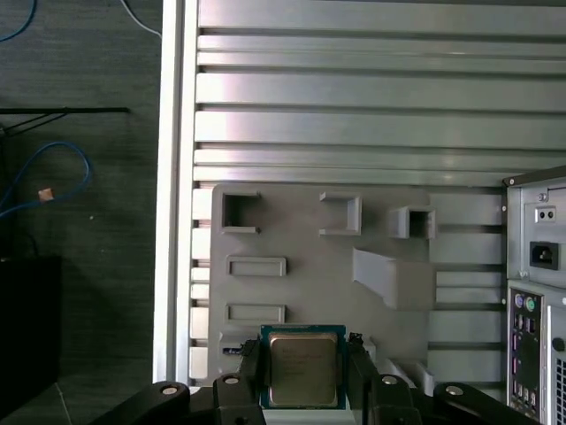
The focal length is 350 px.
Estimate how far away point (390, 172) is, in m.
0.358
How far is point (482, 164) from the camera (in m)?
0.359
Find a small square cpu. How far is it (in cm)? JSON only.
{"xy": [305, 378], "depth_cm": 15.0}
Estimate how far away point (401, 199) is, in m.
0.351
